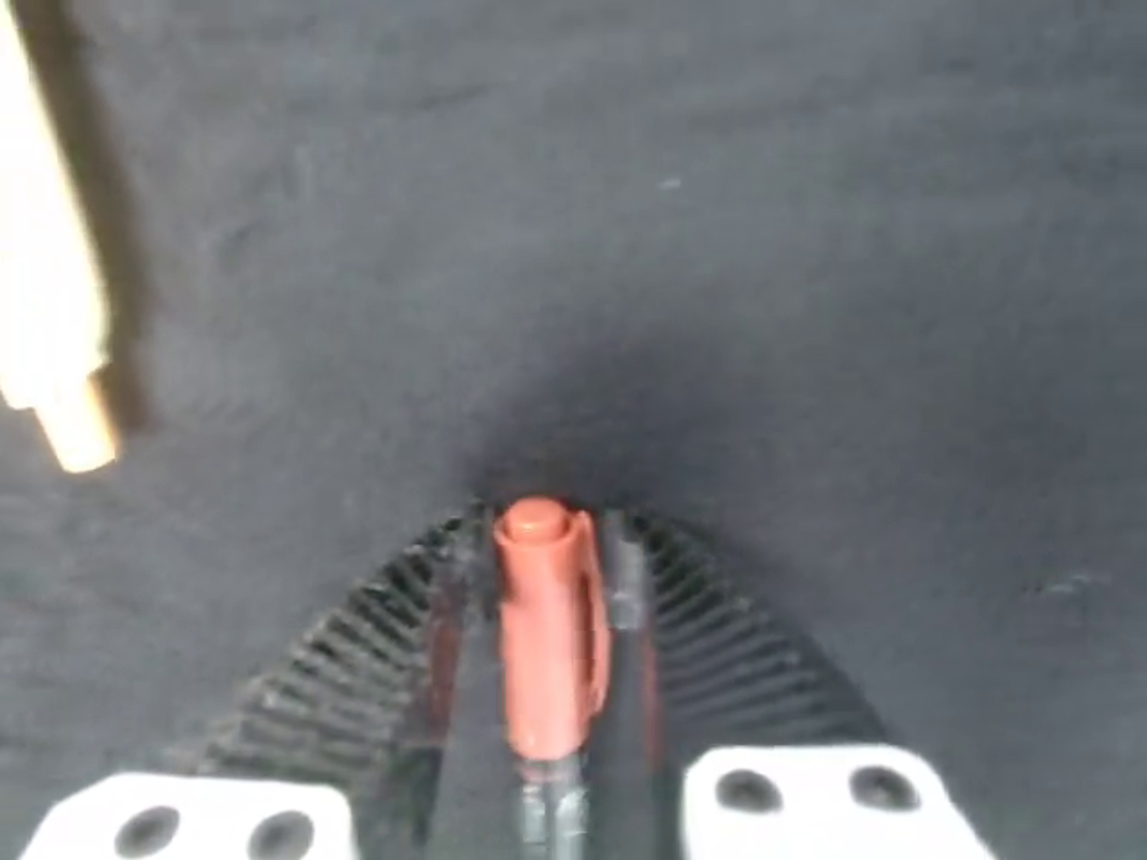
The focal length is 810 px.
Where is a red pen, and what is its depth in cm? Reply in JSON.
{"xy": [556, 622], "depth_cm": 12.0}
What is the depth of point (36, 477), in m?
0.123
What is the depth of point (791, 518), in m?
0.122
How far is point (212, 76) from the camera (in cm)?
9.9
